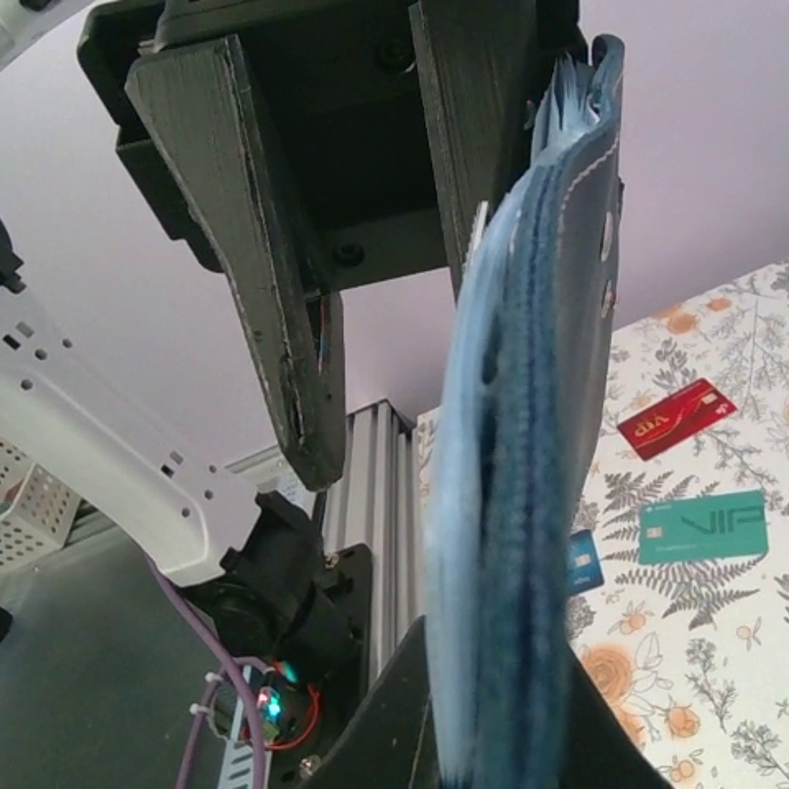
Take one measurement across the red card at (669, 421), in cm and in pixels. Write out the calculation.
True size ≈ 8.5 cm
Edges: (631, 443), (721, 393)
Size in the image = sqrt((721 - 631)^2 + (443 - 393)^2) = 103 px
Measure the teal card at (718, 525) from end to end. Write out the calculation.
True size ≈ 8.4 cm
Edges: (641, 532), (765, 521)
Size in the image = sqrt((765 - 641)^2 + (532 - 521)^2) = 124 px
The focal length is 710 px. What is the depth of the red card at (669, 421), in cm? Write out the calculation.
Distance = focal length * true size / size in the image = 710 * 8.5 / 103 = 58.6 cm
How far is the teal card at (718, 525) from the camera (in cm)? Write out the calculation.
Distance = focal length * true size / size in the image = 710 * 8.4 / 124 = 48.1 cm
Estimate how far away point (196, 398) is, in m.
0.763
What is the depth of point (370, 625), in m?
0.545
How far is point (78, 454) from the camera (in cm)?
37.5
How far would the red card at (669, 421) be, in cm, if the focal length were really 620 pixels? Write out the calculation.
Distance = focal length * true size / size in the image = 620 * 8.5 / 103 = 51.2 cm
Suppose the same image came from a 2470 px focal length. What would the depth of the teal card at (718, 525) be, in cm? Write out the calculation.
Distance = focal length * true size / size in the image = 2470 * 8.4 / 124 = 167.3 cm
